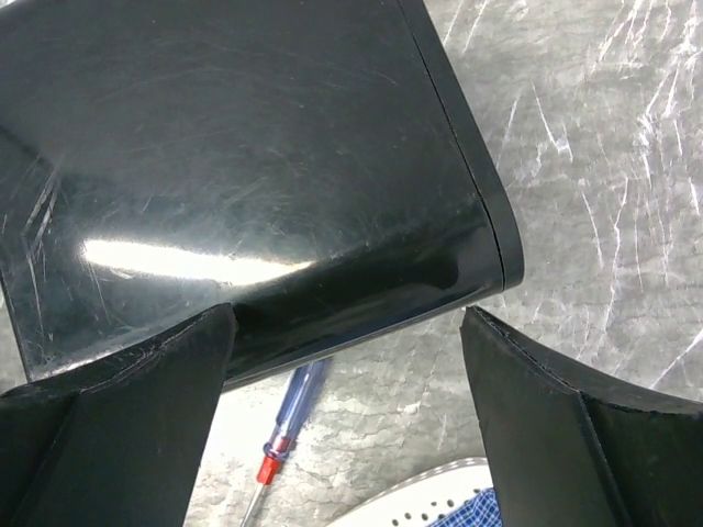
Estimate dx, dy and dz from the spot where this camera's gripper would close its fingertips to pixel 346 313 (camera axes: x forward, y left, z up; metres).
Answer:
(0.009, 0.000, -0.001)

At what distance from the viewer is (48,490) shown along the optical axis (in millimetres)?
65

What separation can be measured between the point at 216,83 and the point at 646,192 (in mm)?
303

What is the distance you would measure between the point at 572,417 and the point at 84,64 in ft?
0.657

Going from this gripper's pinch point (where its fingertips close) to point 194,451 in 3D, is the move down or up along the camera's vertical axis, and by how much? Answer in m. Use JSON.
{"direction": "down", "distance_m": 0.034}

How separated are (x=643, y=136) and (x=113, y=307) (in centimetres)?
35.4

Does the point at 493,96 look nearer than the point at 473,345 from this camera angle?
No

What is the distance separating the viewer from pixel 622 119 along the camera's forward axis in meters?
0.317

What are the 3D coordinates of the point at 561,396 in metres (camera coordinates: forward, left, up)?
(0.074, -0.035, -0.023)

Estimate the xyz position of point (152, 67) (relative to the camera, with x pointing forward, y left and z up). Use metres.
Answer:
(0.162, 0.079, 0.073)

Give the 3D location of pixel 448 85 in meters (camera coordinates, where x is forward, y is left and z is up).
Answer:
(0.146, -0.030, 0.060)

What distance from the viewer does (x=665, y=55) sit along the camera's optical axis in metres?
0.316

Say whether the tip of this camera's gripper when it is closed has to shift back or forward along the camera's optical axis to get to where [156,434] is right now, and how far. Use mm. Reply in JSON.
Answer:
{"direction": "back", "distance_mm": 54}

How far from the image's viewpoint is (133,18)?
16.5cm

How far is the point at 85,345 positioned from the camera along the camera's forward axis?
158mm

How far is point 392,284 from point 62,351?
0.125 metres

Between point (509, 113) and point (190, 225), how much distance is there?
26.5 cm

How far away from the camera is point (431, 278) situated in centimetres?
15.5

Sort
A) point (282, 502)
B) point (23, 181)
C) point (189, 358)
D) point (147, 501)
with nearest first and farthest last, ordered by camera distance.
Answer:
1. point (147, 501)
2. point (189, 358)
3. point (23, 181)
4. point (282, 502)

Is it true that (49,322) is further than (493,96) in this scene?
No

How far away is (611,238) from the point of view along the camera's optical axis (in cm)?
31.2

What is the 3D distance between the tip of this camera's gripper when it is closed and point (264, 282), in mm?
30

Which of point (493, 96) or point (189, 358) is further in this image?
point (493, 96)

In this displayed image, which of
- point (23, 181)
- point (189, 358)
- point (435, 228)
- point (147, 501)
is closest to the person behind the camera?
point (147, 501)

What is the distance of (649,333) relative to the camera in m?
0.305

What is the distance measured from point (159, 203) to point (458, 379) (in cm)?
24.4

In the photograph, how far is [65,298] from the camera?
16.0cm
